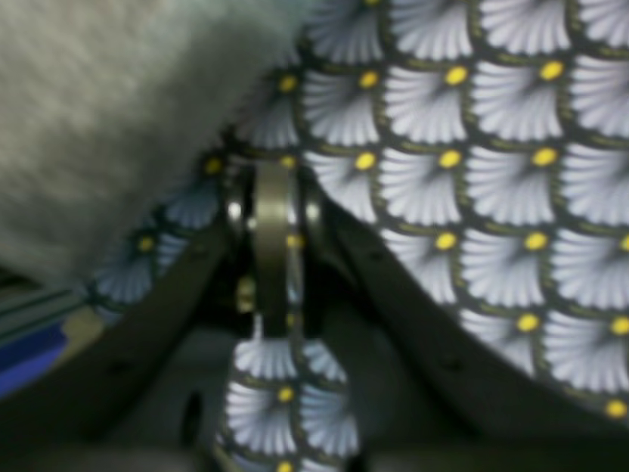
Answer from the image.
**Which is further off, the surface at (7, 284) or the surface at (137, 273)? Answer in a sentence.**
The surface at (7, 284) lies farther out.

**Estimate depth: the surface at (535, 174). In cm, please. Tell me briefly.**
13.4cm or so.

**Find the distance between the surface at (468, 218) and the camera. In cm, please. Tell me briefly.**
Roughly 13.8cm from the viewpoint.

**What distance separates the surface at (562, 368) from the camera? In cm, please. Answer in a sentence.**
It's roughly 13.9cm from the lens.

**For this image, determine the depth of the surface at (351, 178). In cm, please. Tell me briefly.**
Roughly 13.9cm.

**Give me the range from the camera to the surface at (369, 223). In cm, please. Answer in a sentence.**
The depth is 14.1cm.

**Can you measure the surface at (562, 368) to the surface at (7, 284)? In cm, please. Tell me briefly.**
Close to 29.5cm.

